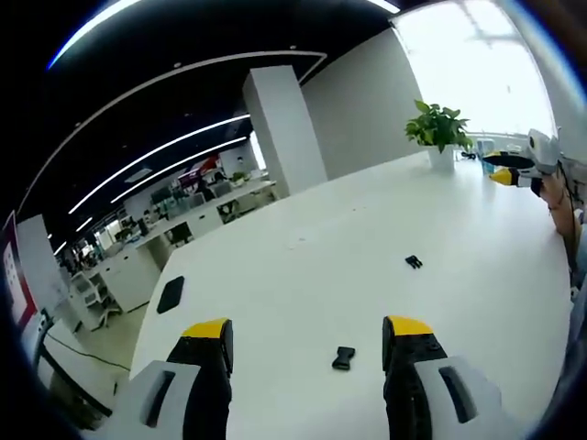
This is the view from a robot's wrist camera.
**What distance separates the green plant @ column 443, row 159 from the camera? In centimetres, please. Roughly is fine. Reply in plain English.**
The green plant @ column 443, row 159 appears at a camera distance of 71 cm.

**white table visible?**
yes

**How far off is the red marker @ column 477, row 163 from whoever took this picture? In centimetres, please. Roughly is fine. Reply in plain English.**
I can't answer that: there isn't a red marker in the photo.

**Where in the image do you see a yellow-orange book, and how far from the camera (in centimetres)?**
I can't see the yellow-orange book here.

